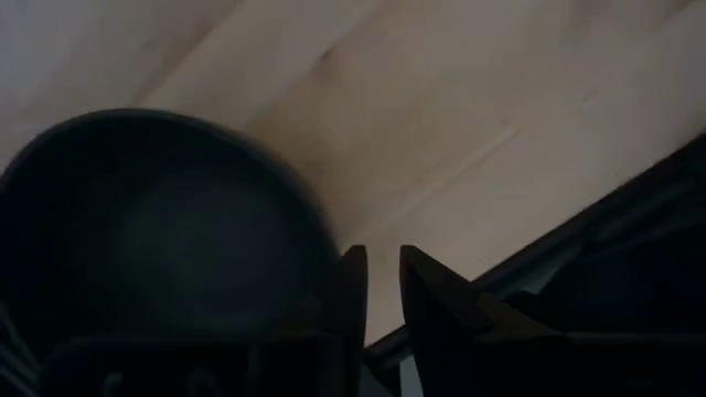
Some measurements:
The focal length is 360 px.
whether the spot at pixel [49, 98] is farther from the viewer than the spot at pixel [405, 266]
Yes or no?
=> yes
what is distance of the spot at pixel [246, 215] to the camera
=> 214mm
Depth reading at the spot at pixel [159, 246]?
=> 223mm
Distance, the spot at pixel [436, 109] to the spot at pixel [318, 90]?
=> 64mm
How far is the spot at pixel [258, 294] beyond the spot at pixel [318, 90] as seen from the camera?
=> 36mm
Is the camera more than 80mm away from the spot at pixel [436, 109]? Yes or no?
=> yes
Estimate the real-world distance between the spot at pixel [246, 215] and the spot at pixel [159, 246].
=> 62mm
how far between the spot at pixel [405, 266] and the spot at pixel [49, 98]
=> 233mm
